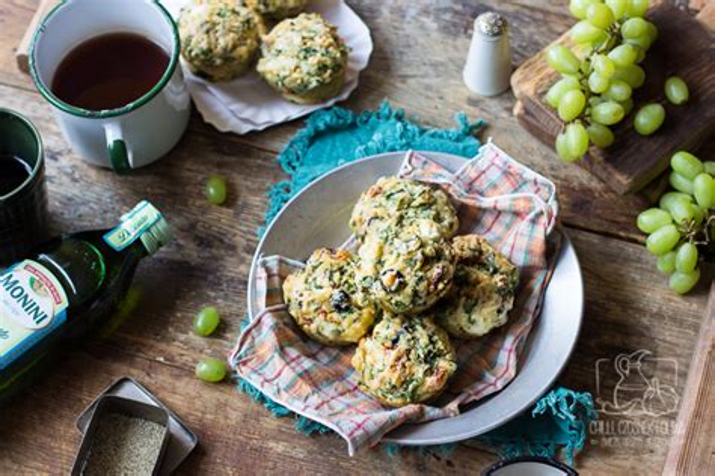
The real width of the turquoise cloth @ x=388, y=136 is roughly 10 inches.
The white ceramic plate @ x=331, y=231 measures 9 inches across.
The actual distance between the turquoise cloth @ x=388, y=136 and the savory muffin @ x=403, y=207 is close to 5 inches.
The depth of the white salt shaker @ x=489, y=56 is 45 inches.
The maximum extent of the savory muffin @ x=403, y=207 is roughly 3 inches.
